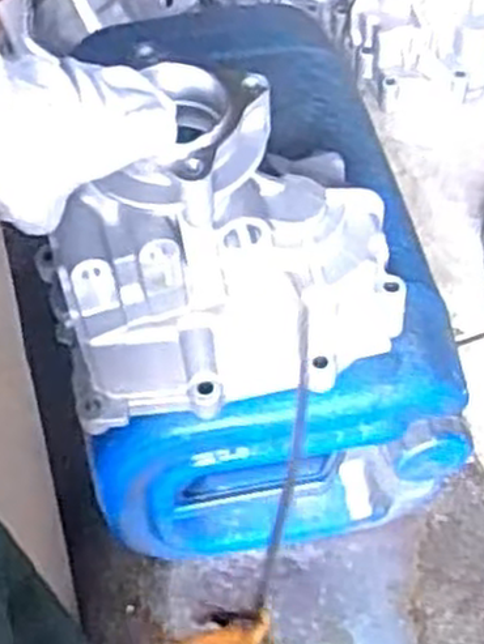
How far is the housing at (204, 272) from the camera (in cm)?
59.9
